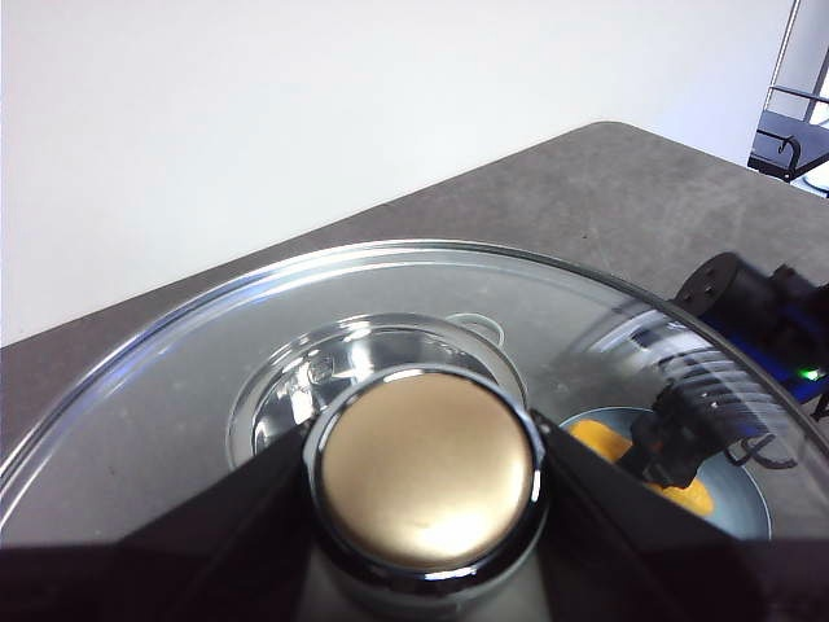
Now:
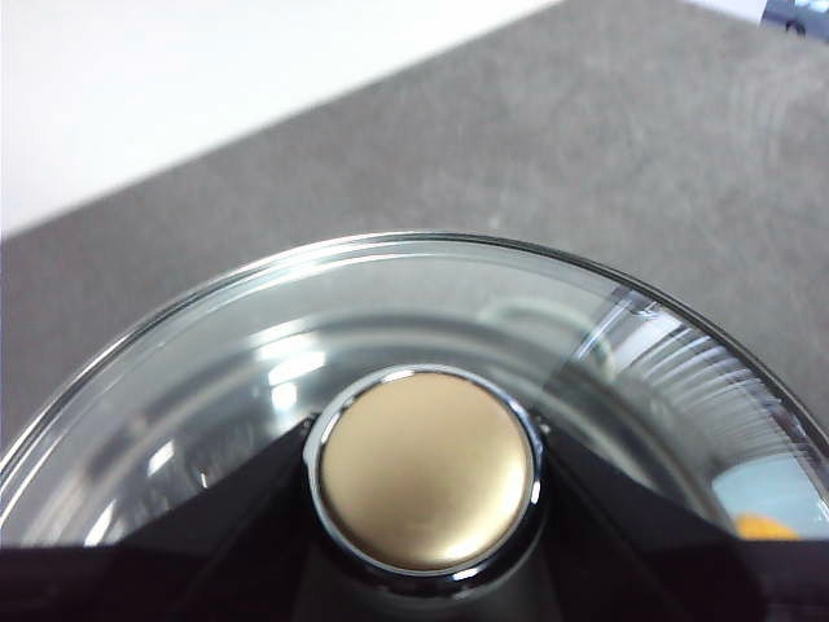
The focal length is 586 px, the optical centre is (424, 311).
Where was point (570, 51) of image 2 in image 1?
[560, 172]
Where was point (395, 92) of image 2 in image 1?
[434, 197]
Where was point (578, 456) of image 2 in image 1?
on the gripper
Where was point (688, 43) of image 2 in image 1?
[647, 168]
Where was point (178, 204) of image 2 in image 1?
hidden
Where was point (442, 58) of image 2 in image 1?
[469, 175]
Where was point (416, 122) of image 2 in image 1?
[445, 217]
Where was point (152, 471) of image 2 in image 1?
[302, 339]
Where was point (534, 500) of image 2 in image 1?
moved
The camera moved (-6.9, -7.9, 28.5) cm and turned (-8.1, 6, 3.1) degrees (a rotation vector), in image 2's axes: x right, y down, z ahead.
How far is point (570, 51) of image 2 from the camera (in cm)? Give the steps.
In image 1: (560, 172)
Lens distortion: small
Corrected for the turn = (560, 172) rotated by (8.1, -6, -3.1) degrees = (491, 78)
Parallax in x = 491 - 570 = -79 px
Pixels from centre = 491 - 424 = 67 px
Depth = (focal length * move right - pixels from centre * move ahead) / parallax = (586 * (-6.9) - 67 * 28.5) / (-79) = (-4043.4 - 1909.5) / (-79) = -5952.9 / (-79) = 75.4 cm
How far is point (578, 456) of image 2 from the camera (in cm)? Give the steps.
In image 1: it moves with the camera, so can't triangulate
Estimated depth ~ 10.6 cm
